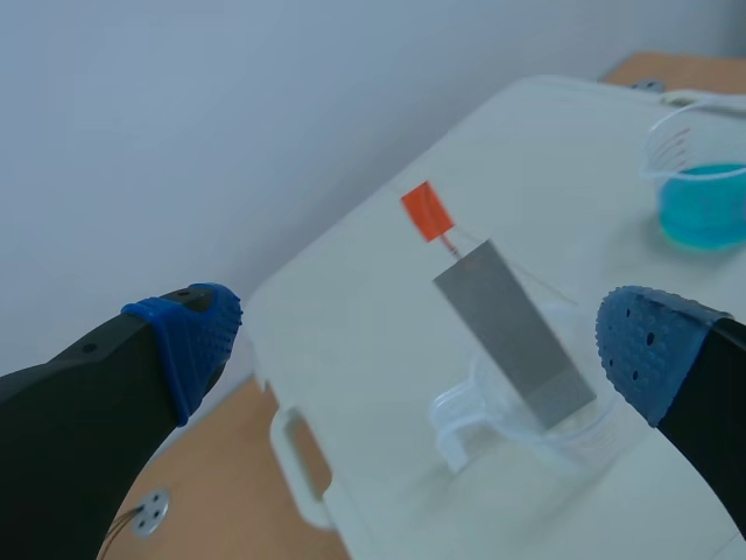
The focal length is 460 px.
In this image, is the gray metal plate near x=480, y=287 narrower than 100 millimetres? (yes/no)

Yes

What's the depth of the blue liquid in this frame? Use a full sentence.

The blue liquid is at a depth of 350 millimetres.

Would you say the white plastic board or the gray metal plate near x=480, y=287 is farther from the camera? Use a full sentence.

Looking at the white plastic board and the gray metal plate near x=480, y=287, the one further back is the white plastic board.

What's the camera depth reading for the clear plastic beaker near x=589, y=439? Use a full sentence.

In this image, the depth of the clear plastic beaker near x=589, y=439 is roughly 317 millimetres.

